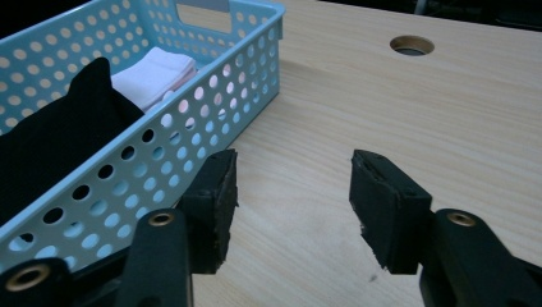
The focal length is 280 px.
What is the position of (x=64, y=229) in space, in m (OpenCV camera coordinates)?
(-0.104, 0.039, 0.139)

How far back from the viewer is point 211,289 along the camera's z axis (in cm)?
17.1

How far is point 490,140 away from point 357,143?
108mm

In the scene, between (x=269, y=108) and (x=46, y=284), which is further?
(x=269, y=108)

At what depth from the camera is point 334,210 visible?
19.9 cm

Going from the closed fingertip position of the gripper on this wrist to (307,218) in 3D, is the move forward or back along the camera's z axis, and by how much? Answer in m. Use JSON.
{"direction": "forward", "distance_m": 0.084}

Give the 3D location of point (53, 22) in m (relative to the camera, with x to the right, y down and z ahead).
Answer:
(-0.209, -0.126, 0.266)

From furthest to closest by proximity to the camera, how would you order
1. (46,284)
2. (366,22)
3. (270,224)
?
1. (366,22)
2. (270,224)
3. (46,284)

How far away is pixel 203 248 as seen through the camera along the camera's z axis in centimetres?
7.3

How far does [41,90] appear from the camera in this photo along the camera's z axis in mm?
275

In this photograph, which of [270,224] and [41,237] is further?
[270,224]

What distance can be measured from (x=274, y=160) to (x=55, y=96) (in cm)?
24.2

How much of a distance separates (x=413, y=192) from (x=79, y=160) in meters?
0.24

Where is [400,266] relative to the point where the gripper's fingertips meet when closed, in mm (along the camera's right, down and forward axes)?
(25, 23, -41)

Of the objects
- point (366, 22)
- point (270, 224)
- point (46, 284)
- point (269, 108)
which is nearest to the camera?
point (46, 284)

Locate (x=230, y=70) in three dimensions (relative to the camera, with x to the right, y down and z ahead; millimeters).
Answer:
(-29, -60, 204)

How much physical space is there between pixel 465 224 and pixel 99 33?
365 millimetres

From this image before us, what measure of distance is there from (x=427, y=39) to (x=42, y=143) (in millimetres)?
422

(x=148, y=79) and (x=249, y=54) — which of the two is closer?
(x=249, y=54)

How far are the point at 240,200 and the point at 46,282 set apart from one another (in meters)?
0.16

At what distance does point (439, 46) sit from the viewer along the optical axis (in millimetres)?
325

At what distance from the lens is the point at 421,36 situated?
344 mm

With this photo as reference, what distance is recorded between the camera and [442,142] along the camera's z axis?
0.754 ft

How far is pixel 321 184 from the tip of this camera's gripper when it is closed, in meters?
0.11

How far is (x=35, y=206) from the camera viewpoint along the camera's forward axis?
121 mm

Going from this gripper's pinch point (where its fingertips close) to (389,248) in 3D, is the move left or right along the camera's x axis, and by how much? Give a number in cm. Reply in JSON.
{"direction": "right", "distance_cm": 2.2}

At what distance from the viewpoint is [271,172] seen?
22.5cm
